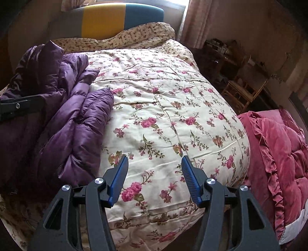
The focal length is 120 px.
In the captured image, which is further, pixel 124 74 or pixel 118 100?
pixel 124 74

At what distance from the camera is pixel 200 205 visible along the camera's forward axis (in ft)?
0.20

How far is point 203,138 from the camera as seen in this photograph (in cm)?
22.0

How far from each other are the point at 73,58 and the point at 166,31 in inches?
40.97

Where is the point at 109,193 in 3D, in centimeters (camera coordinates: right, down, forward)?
(-3.1, 4.3, 6.8)

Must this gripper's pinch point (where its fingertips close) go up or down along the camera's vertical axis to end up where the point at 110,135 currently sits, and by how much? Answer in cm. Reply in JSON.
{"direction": "up", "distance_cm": 2.6}

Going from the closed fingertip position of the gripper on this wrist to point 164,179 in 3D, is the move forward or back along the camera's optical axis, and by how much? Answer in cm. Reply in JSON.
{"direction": "forward", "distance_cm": 3.3}

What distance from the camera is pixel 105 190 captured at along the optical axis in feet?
0.22

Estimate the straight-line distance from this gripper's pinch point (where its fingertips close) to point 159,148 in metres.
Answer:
0.06

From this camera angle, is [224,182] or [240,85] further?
[240,85]

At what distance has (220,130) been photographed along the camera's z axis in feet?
0.81

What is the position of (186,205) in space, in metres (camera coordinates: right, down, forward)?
(0.049, 0.116, 0.150)

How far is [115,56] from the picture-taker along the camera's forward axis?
385 millimetres

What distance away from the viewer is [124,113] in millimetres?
225

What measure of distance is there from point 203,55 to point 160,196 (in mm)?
1672

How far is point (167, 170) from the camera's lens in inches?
6.68

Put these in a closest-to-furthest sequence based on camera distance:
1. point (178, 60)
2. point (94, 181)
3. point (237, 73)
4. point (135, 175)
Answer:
1. point (94, 181)
2. point (135, 175)
3. point (178, 60)
4. point (237, 73)

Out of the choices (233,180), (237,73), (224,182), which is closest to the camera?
(224,182)

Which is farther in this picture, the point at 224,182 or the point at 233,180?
the point at 233,180

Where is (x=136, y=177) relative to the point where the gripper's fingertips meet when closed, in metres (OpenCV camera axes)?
(-0.026, 0.031, 0.027)

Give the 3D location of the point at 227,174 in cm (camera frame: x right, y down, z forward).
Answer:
(14.3, 8.9, 18.8)

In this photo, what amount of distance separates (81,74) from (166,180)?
0.839 feet

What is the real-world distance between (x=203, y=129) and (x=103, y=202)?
0.746ft

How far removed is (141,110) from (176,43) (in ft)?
2.84

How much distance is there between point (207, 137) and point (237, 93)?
1298 mm

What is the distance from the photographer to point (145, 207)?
137mm

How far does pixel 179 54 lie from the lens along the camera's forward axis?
714mm
